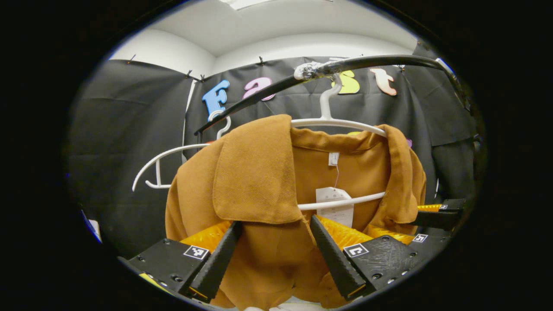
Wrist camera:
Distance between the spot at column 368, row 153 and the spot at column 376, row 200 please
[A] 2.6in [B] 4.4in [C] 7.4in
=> [A] 2.6in
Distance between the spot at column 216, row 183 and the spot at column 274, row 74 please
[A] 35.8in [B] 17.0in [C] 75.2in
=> [A] 35.8in
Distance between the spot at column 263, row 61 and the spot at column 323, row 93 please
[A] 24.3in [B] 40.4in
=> [B] 40.4in
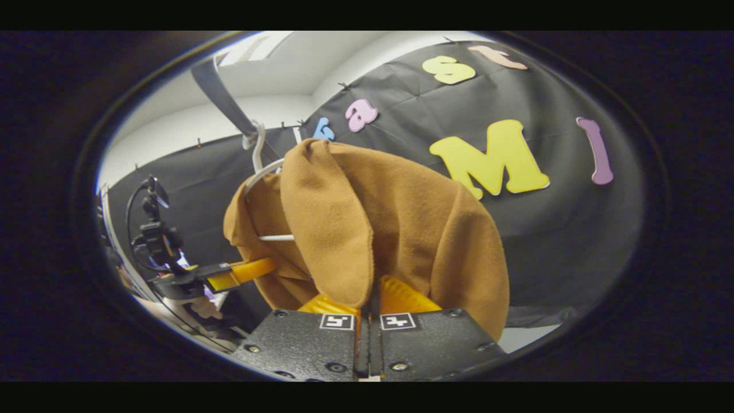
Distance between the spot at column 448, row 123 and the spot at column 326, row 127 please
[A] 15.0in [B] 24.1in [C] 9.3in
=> [B] 24.1in
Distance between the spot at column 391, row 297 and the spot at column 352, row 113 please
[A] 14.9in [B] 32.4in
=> [B] 32.4in
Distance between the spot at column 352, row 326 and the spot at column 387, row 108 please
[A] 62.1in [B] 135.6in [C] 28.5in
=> [C] 28.5in
